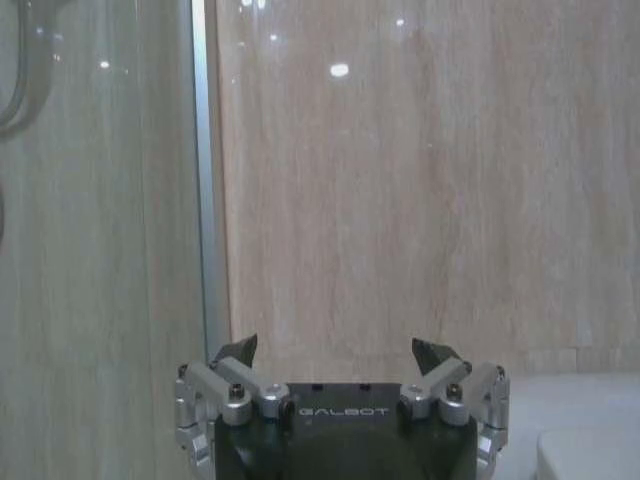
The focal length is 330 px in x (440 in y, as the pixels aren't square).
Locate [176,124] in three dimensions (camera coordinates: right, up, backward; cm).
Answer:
(-24.5, 15.6, -53.5)

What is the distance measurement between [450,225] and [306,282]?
9.15 inches

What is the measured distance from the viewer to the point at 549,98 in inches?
18.99

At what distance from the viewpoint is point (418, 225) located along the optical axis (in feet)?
1.623

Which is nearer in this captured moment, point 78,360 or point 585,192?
point 585,192

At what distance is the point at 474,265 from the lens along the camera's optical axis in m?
0.482

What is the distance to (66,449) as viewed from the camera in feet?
1.727

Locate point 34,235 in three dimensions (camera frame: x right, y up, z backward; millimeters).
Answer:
(-510, 17, -563)

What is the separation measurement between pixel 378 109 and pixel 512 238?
0.253 metres

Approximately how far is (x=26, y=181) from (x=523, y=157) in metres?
0.840

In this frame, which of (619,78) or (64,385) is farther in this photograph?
(64,385)

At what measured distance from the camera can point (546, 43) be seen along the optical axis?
0.487 metres

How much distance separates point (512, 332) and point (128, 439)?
0.606 meters

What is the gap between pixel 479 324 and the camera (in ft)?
1.561

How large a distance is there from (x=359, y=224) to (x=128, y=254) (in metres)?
0.388

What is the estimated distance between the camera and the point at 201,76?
501 mm

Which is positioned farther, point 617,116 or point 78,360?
point 78,360

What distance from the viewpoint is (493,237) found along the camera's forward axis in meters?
0.481

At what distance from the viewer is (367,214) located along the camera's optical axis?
50.4 cm

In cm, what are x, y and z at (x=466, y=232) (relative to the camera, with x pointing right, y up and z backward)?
(21.9, 1.8, -48.6)

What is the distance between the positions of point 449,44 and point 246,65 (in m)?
0.332
